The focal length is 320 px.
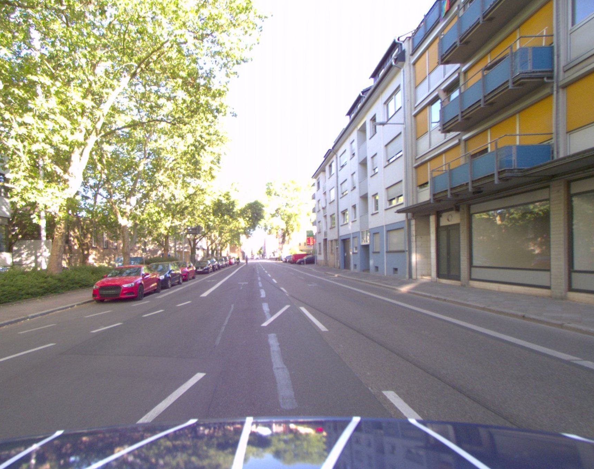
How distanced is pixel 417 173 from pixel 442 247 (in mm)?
4514

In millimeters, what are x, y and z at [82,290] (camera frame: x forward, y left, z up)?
(14384, 10904, -2816)

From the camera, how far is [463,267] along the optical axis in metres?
14.3

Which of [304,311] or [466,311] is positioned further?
[466,311]

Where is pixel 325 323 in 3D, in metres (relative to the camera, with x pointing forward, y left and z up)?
(7.88, -0.64, -2.21)

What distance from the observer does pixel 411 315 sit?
358 inches

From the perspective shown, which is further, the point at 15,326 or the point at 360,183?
the point at 360,183

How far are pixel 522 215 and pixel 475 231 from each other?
173 centimetres

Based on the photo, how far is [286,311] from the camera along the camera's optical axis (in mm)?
9408

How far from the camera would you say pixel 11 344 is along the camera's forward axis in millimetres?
5799

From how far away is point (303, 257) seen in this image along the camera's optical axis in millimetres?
57414

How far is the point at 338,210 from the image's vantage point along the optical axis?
33.7 metres

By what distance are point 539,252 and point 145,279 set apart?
53.1 feet

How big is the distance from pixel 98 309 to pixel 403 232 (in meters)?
16.6

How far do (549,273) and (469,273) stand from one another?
342 cm

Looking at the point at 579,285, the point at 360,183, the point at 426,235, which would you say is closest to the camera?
the point at 579,285

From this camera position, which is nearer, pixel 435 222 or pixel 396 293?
pixel 396 293

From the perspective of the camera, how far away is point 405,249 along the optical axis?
19.4m

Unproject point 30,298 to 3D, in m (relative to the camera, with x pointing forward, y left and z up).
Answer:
(10.68, 10.36, -2.44)

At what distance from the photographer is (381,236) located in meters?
22.8

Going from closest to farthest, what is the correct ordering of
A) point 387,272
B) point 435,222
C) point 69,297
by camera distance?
1. point 69,297
2. point 435,222
3. point 387,272

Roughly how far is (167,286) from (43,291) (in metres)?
5.70

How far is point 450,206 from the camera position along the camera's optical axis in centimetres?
1533
